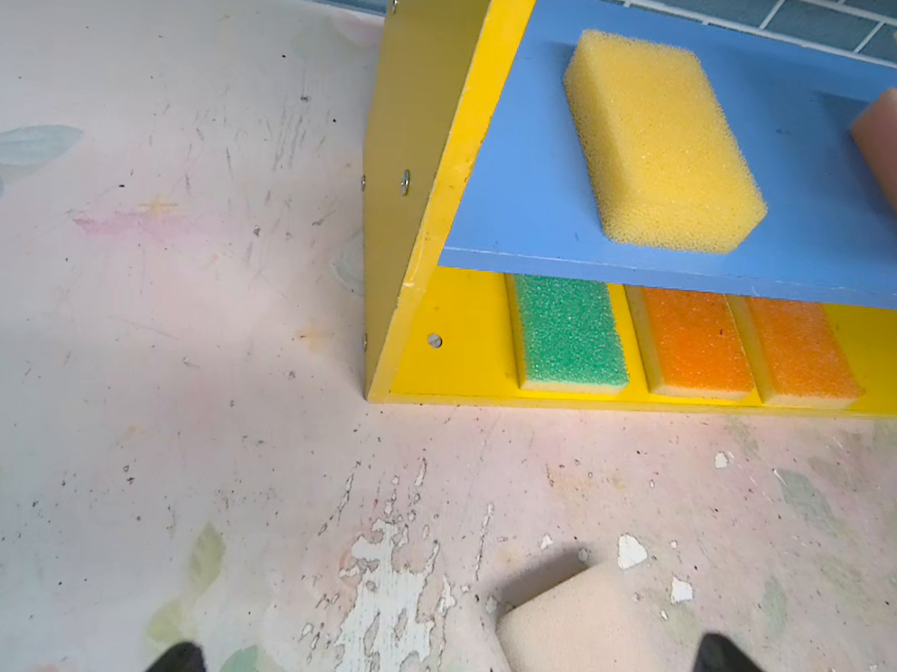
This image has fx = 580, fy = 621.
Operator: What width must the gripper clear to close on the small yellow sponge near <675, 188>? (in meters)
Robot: 0.071 meters.
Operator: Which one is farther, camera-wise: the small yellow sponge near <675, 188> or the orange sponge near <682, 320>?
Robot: The orange sponge.
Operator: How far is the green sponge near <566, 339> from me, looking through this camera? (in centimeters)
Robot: 37.6 centimeters.
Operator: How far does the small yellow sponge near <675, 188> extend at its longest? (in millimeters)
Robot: 110 millimeters.
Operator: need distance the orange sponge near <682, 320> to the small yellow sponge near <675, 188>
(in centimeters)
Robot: 17.7 centimeters.
